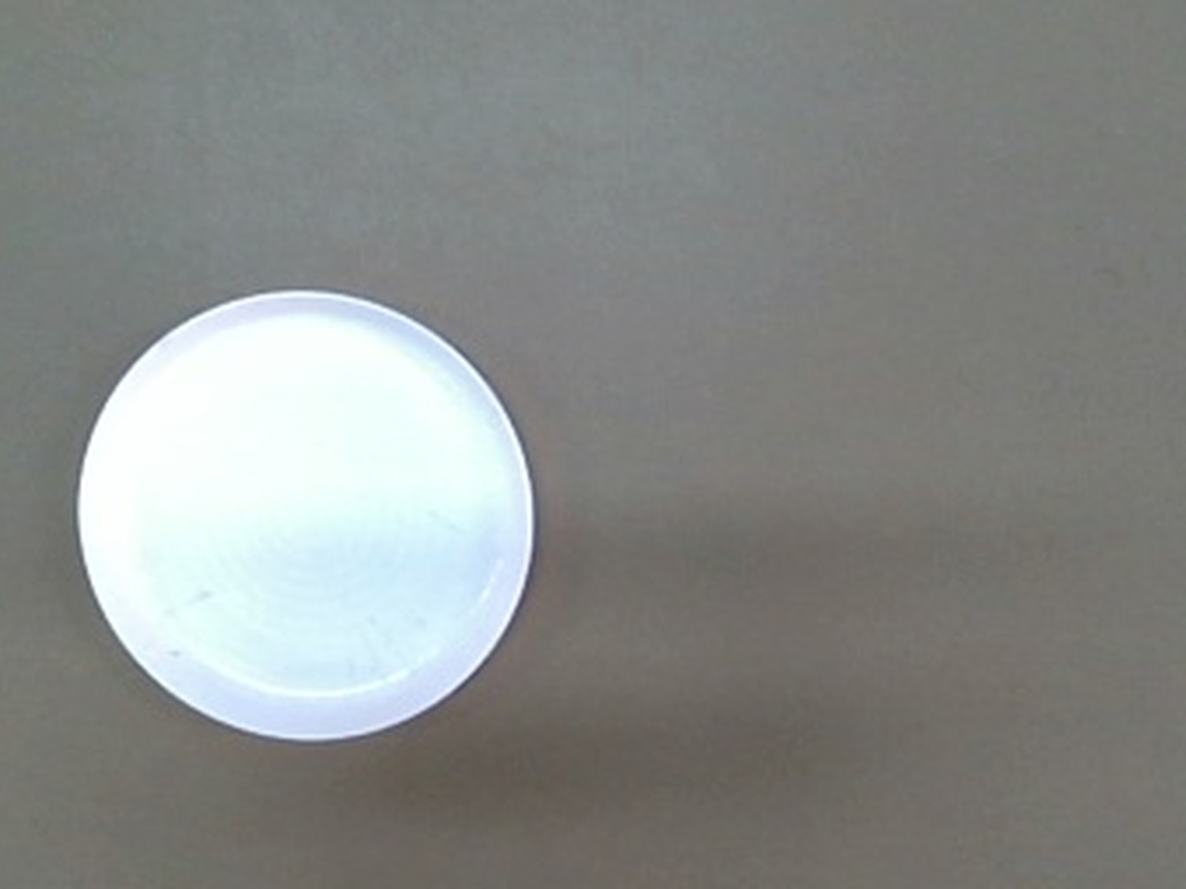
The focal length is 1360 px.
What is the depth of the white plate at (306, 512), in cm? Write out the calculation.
Physical size ≈ 18.4 cm
Opposite edges: (78, 516), (533, 516)
Size in the image = 533 - 78 = 455 px
Distance from the camera = focal length × physical size / size in the image = 1360 × 18.4 / 455 = 55.0 cm
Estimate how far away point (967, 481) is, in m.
0.561
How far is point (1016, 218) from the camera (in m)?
0.543
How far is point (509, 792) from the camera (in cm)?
58.4
